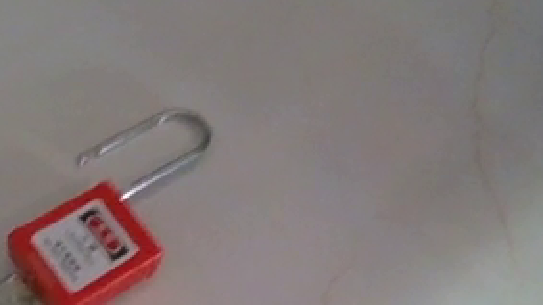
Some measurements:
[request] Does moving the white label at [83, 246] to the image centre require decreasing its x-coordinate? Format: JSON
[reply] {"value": "no"}
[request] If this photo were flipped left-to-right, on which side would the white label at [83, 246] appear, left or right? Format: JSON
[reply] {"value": "right"}
